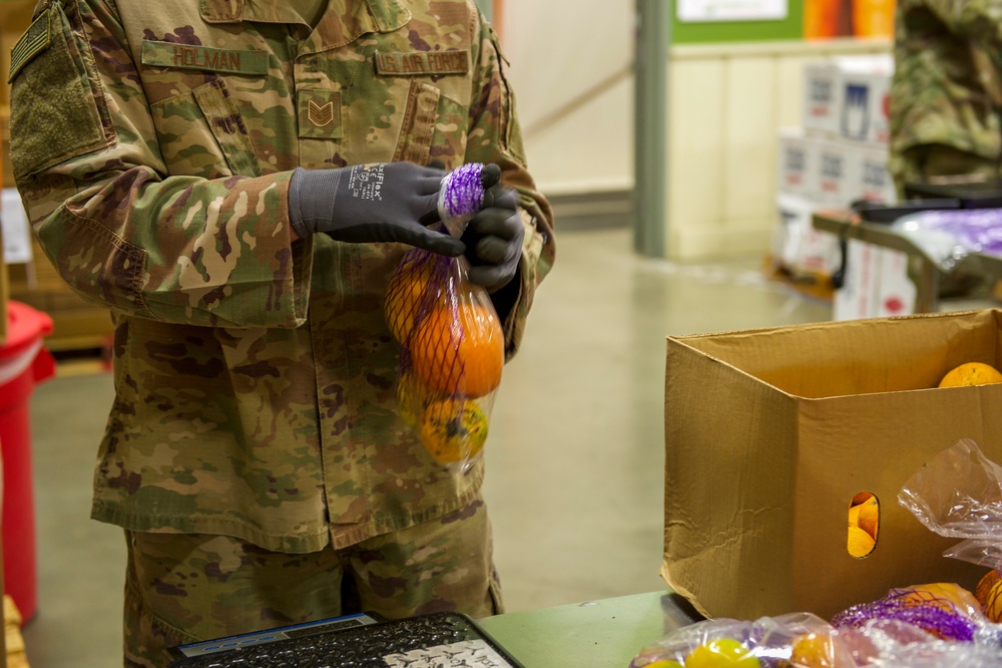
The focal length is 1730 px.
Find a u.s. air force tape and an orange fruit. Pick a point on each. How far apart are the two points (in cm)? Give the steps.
U.s. air force tape: pixel (422, 63), depth ≈ 180.6 cm
Orange fruit: pixel (459, 350), depth ≈ 160.1 cm
Offset in the image plane ≈ 30.1 cm
Depth offset = 180.6 − 160.1 = 20.5 cm
Straight-line distance = √(offset in the image plane² + depth offset²) = √(30.1² + 20.5²) = 36.4 cm
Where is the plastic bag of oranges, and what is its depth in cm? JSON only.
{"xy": [447, 338], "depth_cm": 160.4}
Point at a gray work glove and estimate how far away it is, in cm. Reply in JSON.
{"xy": [371, 205], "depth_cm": 158.9}
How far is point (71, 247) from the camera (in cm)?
165.6
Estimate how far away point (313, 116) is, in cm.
176.1
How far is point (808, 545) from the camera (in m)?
1.49
